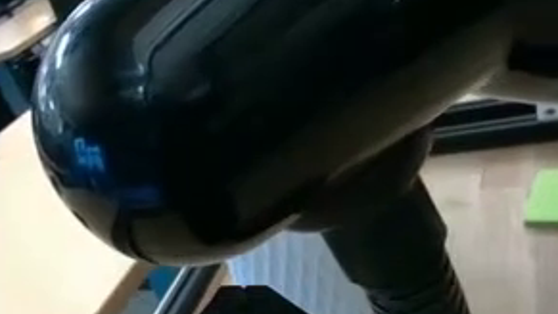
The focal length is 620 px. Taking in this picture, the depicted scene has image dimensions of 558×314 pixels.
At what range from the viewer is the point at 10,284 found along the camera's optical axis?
0.71 meters

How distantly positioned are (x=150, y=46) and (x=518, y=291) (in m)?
0.42

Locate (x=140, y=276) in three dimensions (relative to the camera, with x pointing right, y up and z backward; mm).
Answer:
(-154, -133, -670)

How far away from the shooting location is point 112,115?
87 mm

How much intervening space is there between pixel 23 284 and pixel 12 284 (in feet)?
0.07

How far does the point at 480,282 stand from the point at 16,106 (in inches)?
93.95

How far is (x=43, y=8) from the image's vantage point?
2.77 meters

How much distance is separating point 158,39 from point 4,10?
363.4cm

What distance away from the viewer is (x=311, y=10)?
89mm

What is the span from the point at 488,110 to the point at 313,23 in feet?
1.95

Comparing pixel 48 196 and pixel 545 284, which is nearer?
pixel 545 284

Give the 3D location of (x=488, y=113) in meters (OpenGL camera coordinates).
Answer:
(0.200, 0.041, -0.642)

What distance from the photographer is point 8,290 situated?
700 mm

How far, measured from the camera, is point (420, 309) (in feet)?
0.39

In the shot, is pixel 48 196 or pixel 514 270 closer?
pixel 514 270

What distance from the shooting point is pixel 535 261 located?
1.539 ft

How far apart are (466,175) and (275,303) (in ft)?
1.71

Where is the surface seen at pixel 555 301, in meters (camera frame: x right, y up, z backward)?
(0.181, -0.097, -0.431)

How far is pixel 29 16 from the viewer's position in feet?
9.00

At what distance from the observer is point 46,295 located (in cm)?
66.0
